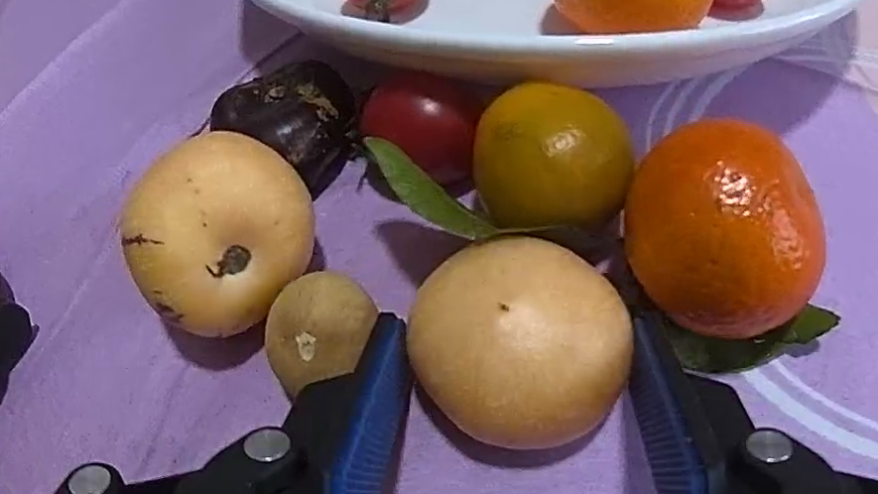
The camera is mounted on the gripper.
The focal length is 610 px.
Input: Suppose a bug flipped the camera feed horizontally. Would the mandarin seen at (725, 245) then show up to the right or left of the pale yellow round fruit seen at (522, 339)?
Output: left
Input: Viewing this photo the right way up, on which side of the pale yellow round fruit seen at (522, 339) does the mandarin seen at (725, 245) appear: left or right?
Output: right
